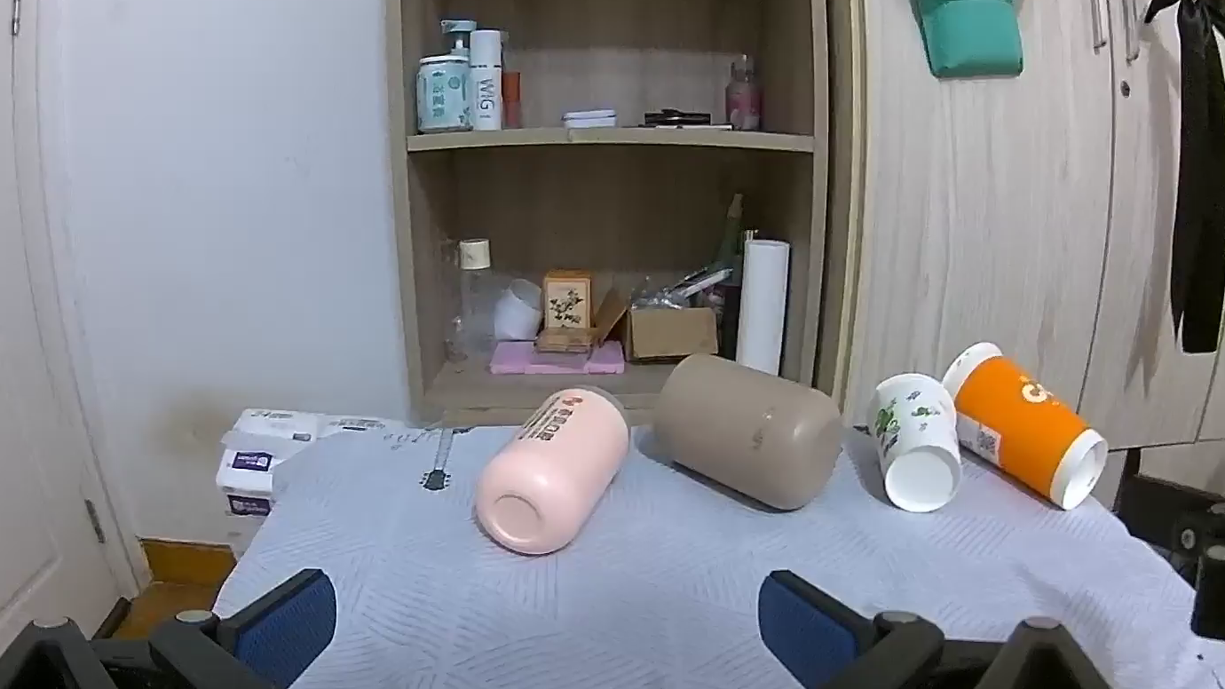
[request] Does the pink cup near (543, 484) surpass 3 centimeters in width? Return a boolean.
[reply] true
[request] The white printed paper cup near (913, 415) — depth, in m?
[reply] Looks like 0.380 meters.
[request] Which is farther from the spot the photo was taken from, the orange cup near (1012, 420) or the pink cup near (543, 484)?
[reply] The orange cup is the more distant one.
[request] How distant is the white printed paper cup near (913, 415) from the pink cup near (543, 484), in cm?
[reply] approx 24.7 centimeters
